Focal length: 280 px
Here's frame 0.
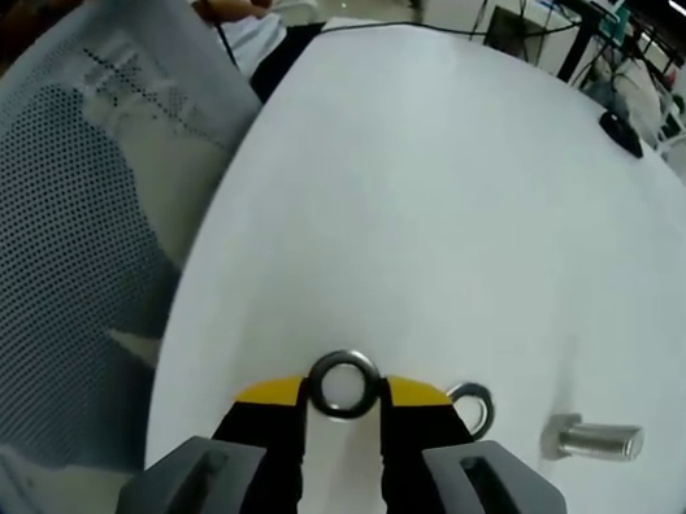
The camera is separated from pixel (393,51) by 9.7 in.
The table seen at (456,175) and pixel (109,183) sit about 8.8 in from each other.
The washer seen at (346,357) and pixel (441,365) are 2.0 in apart.
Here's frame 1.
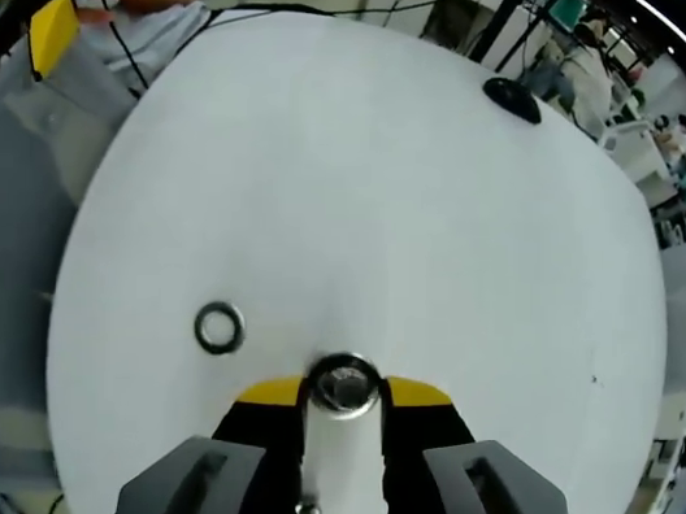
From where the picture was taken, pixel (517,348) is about 8.0 in away.
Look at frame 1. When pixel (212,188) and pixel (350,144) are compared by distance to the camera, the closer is pixel (212,188).
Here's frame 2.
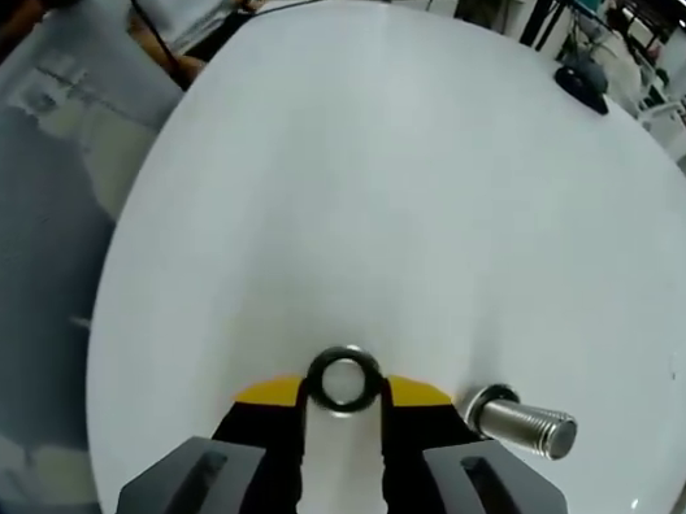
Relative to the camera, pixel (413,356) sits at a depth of 5.1 in.
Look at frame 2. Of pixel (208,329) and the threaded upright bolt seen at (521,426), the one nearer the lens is the threaded upright bolt seen at (521,426).
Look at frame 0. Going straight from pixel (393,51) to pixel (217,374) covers 13.5 in.
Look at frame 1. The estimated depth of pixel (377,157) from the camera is 9.0 in.
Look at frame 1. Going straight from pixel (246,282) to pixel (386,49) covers 13.5 in.
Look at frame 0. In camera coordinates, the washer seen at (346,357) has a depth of 5.1 in.
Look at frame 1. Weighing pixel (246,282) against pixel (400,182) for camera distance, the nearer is pixel (246,282).
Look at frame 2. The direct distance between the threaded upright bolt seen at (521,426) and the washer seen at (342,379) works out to 3.4 in.
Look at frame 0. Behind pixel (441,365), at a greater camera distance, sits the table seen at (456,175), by 1.8 in.
